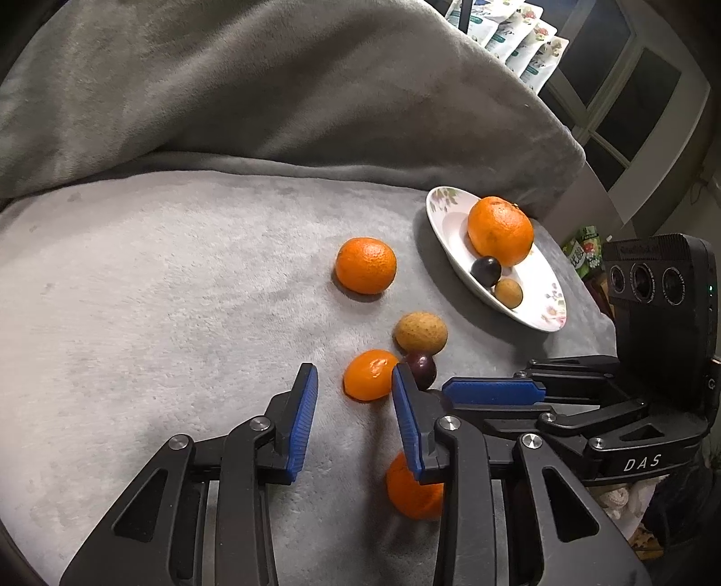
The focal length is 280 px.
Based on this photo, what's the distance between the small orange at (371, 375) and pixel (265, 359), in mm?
51 millimeters
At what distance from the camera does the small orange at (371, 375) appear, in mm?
126 millimeters
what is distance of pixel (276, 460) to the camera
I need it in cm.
6.5 centimeters
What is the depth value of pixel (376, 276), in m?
0.156 meters
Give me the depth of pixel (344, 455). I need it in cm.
11.2 centimeters
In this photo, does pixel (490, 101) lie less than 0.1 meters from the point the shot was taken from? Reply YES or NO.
NO
